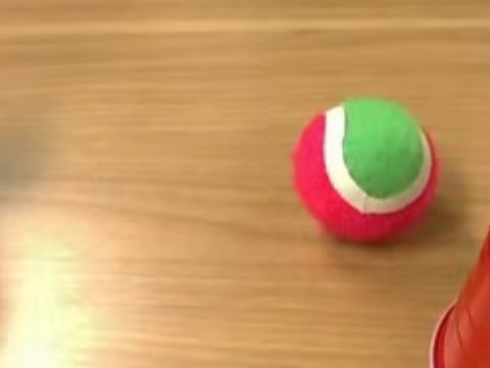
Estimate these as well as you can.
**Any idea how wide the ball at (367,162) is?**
6.4 centimetres

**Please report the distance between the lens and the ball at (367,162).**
32.8 centimetres

